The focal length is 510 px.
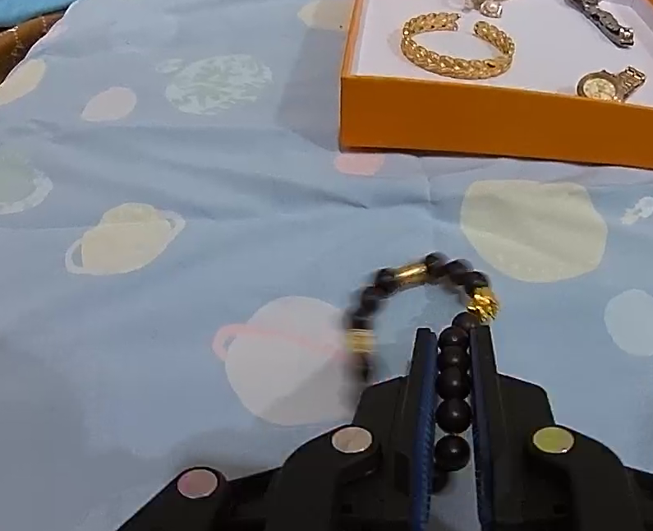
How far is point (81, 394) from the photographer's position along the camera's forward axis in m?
0.137

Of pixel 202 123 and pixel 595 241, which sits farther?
pixel 202 123

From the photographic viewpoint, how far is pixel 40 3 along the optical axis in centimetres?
41.4

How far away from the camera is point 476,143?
7.24 inches

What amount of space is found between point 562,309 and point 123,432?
5.40 inches

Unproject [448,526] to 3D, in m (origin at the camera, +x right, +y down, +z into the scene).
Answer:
(0.026, 0.066, 0.112)

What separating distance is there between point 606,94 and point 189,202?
0.189m

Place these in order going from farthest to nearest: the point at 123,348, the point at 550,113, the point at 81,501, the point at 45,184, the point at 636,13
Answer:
the point at 636,13
the point at 45,184
the point at 550,113
the point at 123,348
the point at 81,501

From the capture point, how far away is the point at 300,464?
0.228 feet

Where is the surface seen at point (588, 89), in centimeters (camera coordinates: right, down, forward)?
(12.0, -8.2, 20.3)

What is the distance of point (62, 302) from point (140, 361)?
0.040 metres

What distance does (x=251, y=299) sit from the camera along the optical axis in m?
0.156

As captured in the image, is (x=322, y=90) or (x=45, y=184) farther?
(x=322, y=90)

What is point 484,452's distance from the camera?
71mm

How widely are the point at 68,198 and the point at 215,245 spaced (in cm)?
7.2

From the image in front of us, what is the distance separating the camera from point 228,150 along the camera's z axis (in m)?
0.197

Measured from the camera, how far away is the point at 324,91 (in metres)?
0.219

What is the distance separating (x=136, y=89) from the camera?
22.8 centimetres

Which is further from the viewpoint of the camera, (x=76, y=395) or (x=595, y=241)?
(x=595, y=241)

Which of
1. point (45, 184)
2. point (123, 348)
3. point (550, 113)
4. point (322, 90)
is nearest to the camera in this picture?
point (123, 348)

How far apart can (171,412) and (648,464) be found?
0.437 ft

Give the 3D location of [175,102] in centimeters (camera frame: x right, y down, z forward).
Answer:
(-7.3, -7.2, 21.9)

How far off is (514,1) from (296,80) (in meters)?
0.174
